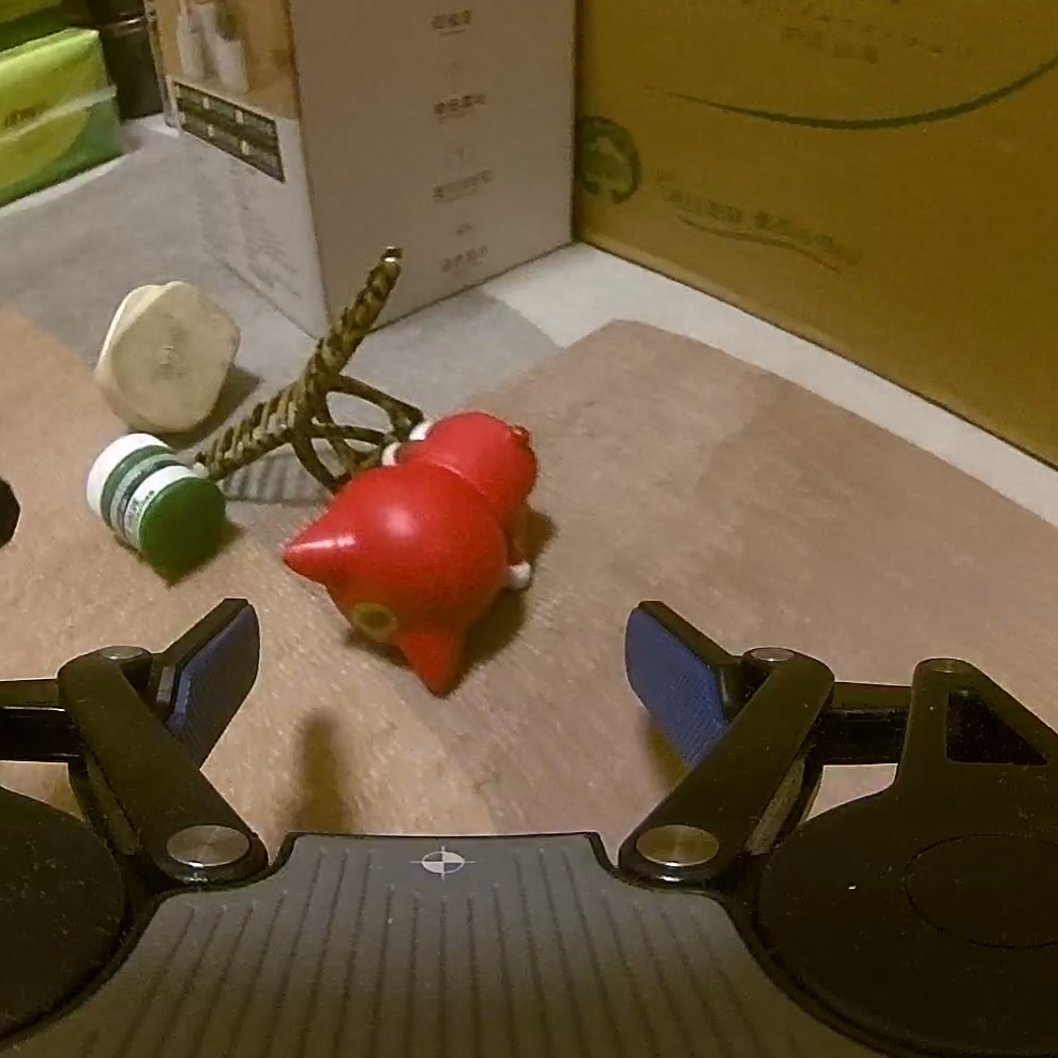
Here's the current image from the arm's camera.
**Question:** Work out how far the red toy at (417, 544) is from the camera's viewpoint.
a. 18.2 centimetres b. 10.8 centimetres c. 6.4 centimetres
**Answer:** a

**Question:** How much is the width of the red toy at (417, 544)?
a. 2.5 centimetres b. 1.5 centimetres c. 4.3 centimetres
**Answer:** c

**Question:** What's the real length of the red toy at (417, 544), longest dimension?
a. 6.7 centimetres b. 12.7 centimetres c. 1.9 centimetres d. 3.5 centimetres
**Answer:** a

